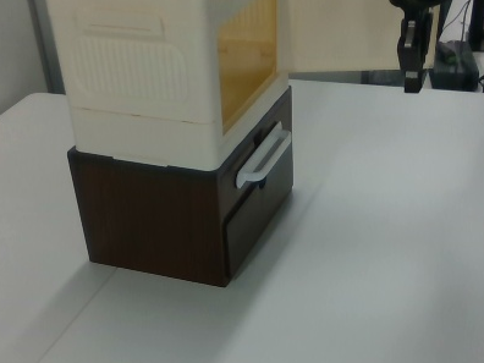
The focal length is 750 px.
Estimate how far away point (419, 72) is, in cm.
104.4
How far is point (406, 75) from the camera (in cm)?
105.3
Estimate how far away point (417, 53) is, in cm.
98.2
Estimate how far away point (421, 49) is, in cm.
101.4
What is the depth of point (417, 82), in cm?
105.4
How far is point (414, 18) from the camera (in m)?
0.971
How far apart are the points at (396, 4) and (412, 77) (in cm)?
11.1
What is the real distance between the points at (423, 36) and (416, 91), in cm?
8.6
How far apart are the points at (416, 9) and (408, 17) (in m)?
0.014
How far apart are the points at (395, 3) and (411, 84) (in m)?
0.124
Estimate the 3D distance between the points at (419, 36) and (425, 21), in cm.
2.0
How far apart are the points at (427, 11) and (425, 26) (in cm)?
3.5
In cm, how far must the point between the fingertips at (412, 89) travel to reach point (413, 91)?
0.7
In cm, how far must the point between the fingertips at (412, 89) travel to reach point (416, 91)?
0.9
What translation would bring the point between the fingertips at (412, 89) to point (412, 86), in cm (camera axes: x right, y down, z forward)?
-0.4, -0.1, -1.6
